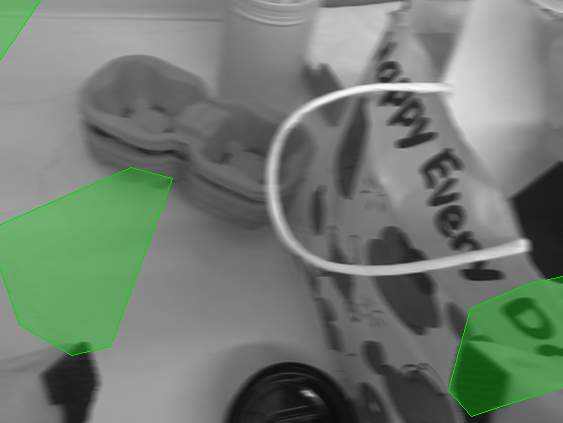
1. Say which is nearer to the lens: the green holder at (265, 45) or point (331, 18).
green holder at (265, 45)
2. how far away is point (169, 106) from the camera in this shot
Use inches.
16.4
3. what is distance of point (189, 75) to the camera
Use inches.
16.1
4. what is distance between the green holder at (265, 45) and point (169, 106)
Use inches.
4.7
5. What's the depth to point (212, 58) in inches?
22.5
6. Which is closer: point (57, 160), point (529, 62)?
point (529, 62)
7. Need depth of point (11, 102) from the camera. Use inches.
18.5
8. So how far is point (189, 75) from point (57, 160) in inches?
6.8
